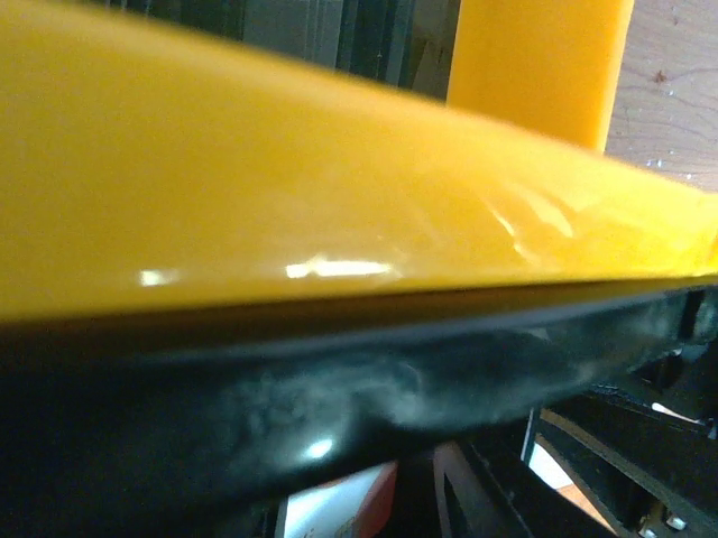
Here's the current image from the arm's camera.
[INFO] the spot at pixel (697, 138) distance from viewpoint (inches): 10
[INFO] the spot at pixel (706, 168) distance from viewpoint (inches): 10
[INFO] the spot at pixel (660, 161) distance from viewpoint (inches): 9
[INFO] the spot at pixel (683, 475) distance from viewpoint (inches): 4
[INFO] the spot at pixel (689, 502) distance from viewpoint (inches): 4
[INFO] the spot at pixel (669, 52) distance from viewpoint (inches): 8
